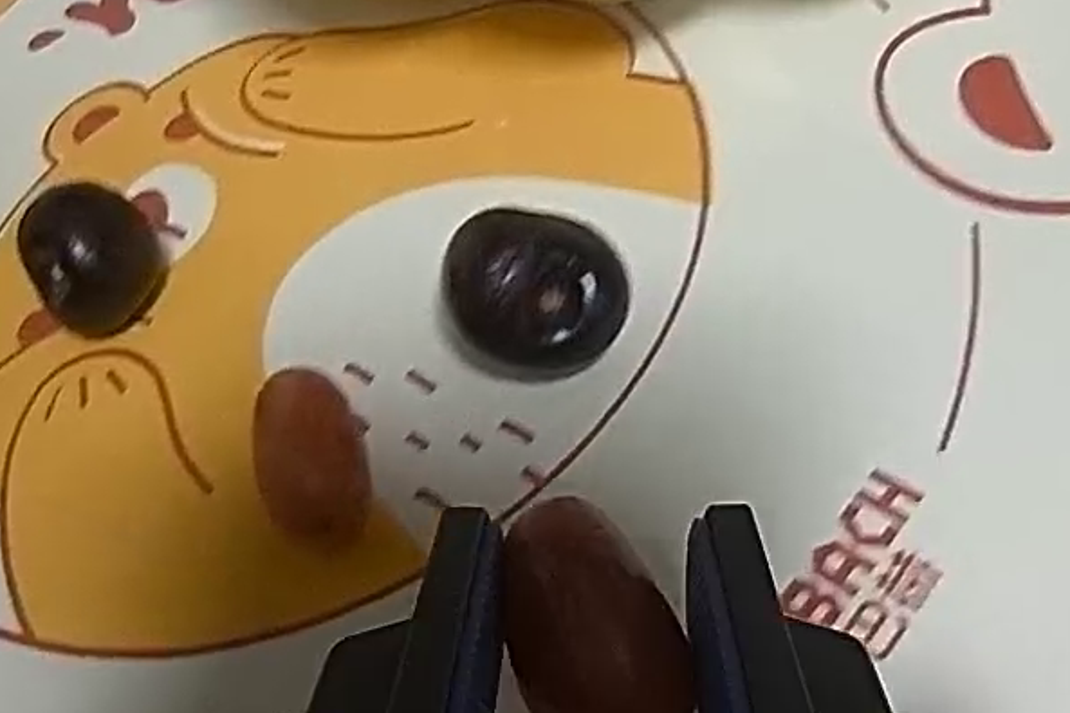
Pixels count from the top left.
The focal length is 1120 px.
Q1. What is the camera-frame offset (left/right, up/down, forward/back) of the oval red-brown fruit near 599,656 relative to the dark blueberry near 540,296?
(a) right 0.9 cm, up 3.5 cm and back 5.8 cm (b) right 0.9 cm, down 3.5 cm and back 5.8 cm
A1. (b) right 0.9 cm, down 3.5 cm and back 5.8 cm

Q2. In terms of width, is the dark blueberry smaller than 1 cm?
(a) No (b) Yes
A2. (a) No

